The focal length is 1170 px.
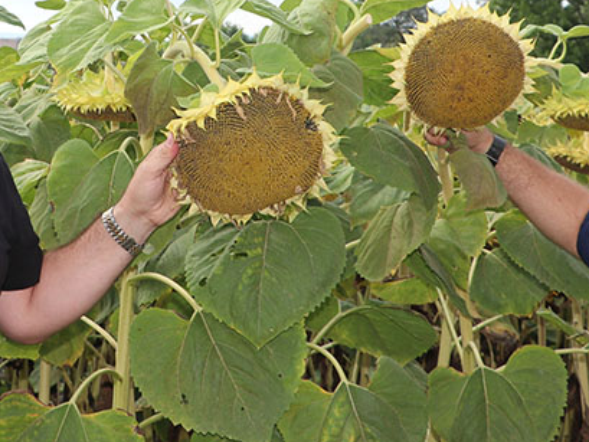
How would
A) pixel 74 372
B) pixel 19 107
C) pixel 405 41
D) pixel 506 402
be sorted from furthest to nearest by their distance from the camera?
pixel 74 372 > pixel 19 107 > pixel 506 402 > pixel 405 41

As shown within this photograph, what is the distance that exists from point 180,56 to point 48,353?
90cm

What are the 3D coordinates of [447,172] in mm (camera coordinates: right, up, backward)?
(325, 104, -2505)

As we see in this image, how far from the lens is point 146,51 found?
211 cm

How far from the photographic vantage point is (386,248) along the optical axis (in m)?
2.28

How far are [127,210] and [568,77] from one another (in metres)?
1.35

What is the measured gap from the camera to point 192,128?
1896mm

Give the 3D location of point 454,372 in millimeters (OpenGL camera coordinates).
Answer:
(352, -333, -2605)

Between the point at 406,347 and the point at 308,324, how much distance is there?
0.23 meters

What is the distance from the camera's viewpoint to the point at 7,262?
2327mm

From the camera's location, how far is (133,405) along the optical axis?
101 inches

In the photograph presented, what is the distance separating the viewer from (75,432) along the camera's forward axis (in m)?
2.35

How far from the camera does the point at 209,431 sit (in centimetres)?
225

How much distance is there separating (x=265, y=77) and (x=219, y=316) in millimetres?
448

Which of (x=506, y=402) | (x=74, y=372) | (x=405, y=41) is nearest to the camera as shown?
(x=405, y=41)

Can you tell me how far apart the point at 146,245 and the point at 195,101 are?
53 centimetres

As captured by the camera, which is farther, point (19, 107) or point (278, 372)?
point (19, 107)

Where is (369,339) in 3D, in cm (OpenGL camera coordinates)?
(17, -27, -266)

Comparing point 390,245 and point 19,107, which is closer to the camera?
point 390,245

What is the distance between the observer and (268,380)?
227cm

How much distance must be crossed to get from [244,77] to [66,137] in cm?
90

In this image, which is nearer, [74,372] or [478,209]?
[478,209]

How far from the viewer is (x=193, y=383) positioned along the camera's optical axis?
2.27 meters
